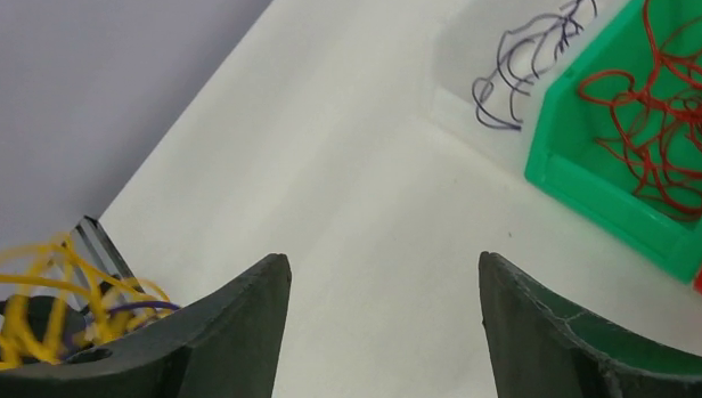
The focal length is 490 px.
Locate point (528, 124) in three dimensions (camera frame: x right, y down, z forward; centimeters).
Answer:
(11.6, -4.8, 31.5)

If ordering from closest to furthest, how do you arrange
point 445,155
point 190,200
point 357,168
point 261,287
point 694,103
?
point 261,287, point 694,103, point 445,155, point 357,168, point 190,200

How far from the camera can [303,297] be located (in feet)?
1.403

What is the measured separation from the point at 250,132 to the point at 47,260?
1.181ft

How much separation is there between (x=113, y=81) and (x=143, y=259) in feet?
0.815

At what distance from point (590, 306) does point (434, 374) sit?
113 mm

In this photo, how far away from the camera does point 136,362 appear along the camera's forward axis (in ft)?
0.231

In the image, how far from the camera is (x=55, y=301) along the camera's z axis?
0.414 metres

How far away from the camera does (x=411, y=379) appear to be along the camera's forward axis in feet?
1.116

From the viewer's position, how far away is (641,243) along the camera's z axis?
0.268 meters

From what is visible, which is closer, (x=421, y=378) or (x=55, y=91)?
(x=421, y=378)

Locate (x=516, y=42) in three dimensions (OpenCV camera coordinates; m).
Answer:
(0.145, -0.136, 0.420)

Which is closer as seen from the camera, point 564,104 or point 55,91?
point 564,104

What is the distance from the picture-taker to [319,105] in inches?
21.21

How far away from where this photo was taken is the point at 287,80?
592 mm

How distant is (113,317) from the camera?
0.540m

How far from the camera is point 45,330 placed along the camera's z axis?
0.394 m

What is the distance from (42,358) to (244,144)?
0.953 feet

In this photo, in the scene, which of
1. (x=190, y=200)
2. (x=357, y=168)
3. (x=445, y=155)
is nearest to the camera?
(x=445, y=155)

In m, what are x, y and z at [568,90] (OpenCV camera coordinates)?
(0.131, -0.066, 0.289)

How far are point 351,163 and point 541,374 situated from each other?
0.392m

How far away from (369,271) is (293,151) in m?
0.183
